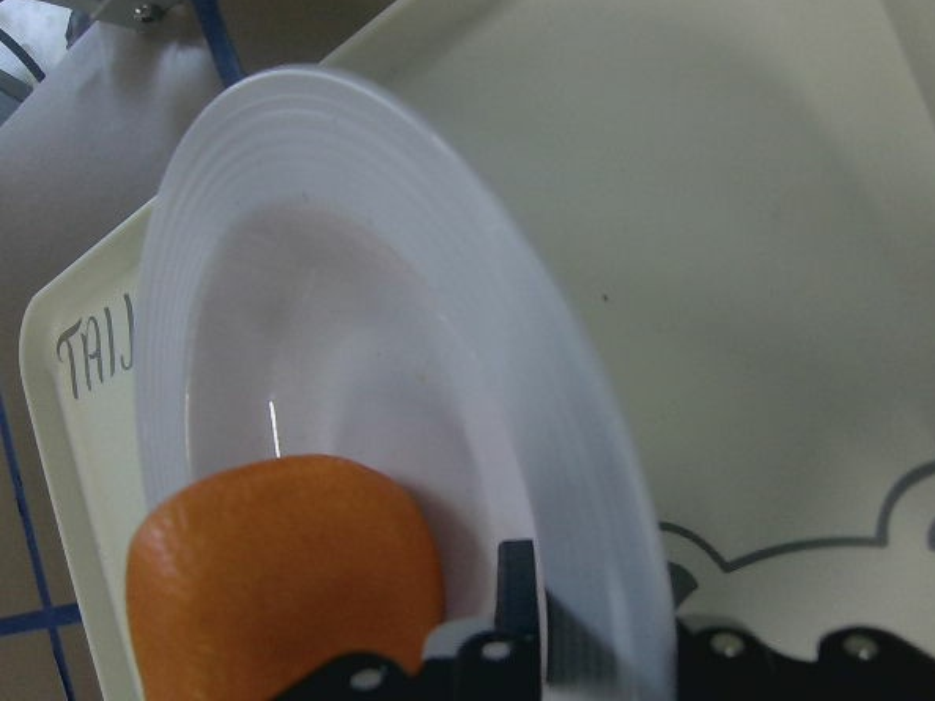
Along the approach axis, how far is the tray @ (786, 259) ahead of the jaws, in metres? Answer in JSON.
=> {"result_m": 0.009}
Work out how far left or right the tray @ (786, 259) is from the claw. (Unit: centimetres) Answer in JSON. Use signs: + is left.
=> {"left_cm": -5.0}
